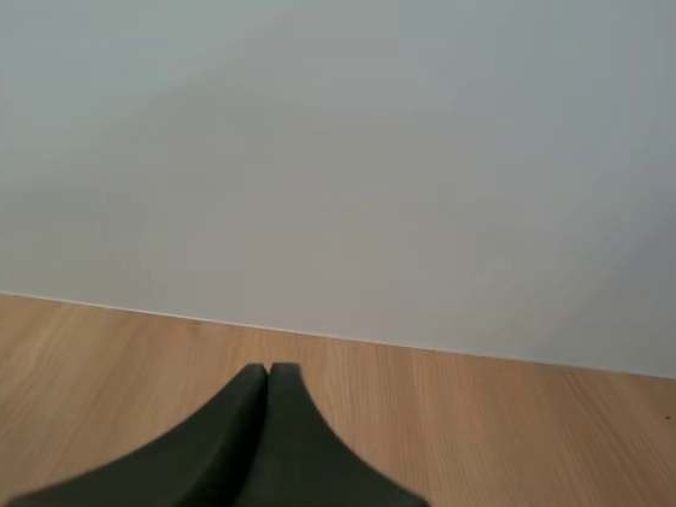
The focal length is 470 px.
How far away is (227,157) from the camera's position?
1.210 ft

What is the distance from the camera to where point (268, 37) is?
0.323 metres

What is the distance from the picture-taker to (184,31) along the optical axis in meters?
0.321

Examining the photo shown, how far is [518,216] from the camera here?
39.1cm

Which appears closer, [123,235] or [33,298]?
[123,235]

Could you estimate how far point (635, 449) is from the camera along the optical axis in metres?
0.399

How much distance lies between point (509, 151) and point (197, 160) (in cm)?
24.5

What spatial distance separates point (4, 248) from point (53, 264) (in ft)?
0.150

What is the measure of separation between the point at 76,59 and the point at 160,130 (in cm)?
7.4

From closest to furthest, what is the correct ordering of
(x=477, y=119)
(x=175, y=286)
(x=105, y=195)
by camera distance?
(x=477, y=119) < (x=105, y=195) < (x=175, y=286)

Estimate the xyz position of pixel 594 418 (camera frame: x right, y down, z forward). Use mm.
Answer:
(231, 149, 423)

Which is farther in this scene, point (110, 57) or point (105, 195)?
point (105, 195)

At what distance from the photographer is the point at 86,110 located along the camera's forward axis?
1.153ft

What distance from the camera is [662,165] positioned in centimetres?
36.7

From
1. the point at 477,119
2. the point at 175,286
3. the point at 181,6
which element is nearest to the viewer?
the point at 181,6

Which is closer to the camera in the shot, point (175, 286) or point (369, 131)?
point (369, 131)

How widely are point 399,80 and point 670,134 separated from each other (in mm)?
209

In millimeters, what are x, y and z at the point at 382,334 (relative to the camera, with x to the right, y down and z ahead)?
(44, 80, 462)

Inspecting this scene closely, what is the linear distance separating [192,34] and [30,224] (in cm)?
23.1

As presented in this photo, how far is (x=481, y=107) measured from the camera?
0.345 m

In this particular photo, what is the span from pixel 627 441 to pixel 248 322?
1.162 feet

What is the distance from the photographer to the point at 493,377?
45.0cm

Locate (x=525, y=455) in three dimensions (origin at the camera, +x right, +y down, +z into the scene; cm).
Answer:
(15.1, 16.3, 37.7)
